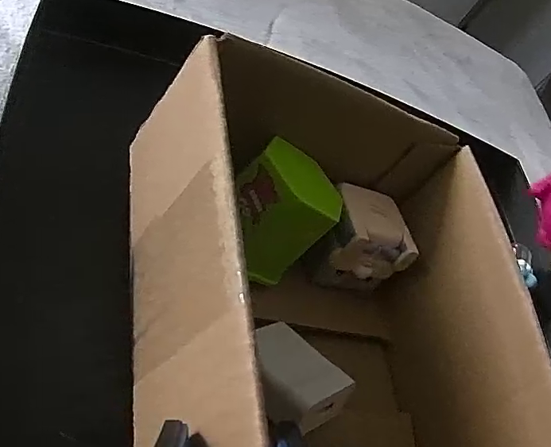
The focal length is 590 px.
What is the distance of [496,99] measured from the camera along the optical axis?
0.69 m

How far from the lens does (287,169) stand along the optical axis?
26.7 cm

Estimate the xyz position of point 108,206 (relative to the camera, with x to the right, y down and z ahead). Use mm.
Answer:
(-82, -9, 284)

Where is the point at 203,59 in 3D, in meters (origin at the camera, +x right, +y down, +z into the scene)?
(-0.027, -0.064, 0.223)

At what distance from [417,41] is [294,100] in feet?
1.51

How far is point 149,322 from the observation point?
0.20 m

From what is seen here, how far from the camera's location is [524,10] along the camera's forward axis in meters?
1.61

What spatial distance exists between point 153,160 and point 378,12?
0.52m

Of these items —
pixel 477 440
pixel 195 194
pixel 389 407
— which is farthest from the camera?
pixel 389 407

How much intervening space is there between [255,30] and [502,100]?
1.175 feet

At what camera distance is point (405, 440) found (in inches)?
10.92

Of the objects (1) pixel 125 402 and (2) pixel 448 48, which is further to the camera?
(2) pixel 448 48

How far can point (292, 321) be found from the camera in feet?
0.94

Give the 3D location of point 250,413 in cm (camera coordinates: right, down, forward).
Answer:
(-0.6, 4.6, 13.8)

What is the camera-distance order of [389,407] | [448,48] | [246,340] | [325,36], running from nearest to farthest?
1. [246,340]
2. [389,407]
3. [325,36]
4. [448,48]

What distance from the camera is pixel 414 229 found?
0.32 m

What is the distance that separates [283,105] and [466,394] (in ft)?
0.53

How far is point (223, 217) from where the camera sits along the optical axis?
7.09 inches

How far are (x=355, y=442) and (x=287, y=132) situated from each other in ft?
0.50

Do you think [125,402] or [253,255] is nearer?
[125,402]

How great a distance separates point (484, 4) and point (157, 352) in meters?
1.90

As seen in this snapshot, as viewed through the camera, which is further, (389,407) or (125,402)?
(389,407)

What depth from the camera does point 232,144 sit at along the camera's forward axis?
0.933 ft
